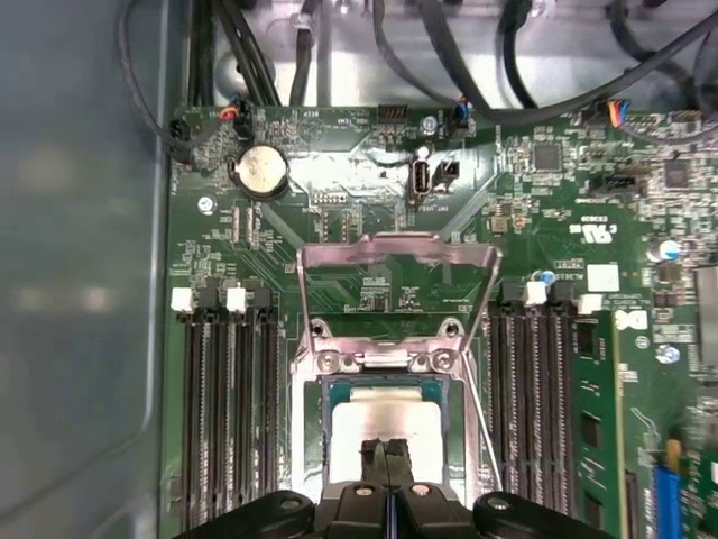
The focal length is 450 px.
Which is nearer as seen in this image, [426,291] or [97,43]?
[97,43]

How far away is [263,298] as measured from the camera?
6.62 inches

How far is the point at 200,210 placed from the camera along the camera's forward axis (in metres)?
0.187

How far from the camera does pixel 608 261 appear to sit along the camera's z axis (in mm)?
190

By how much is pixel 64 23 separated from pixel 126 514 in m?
0.159

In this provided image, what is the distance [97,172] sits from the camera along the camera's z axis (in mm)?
139

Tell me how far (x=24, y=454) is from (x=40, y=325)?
0.031 meters

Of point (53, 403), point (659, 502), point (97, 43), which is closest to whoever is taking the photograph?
point (53, 403)

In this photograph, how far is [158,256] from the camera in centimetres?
18.0

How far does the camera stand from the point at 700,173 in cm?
19.5

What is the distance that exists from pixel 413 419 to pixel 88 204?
0.136 m

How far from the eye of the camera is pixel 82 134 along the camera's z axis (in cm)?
13.0

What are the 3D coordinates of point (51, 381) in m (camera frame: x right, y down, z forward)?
(-0.081, 0.028, 0.116)

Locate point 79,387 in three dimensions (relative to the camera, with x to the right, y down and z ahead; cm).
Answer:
(-8.1, 3.3, 12.9)

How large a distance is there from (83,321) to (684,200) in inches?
9.38

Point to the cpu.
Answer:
(381, 418)

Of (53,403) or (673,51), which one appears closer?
(53,403)

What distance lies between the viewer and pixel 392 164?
0.191 meters
